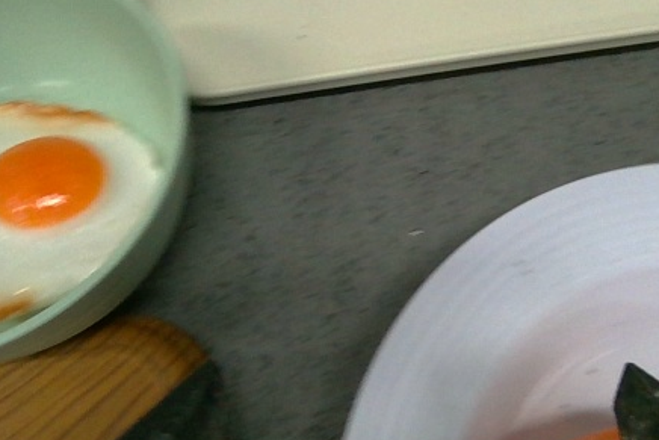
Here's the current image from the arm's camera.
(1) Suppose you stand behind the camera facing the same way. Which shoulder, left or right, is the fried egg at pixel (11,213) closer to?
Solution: Left
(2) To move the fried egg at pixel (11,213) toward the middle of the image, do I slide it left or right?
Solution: Right
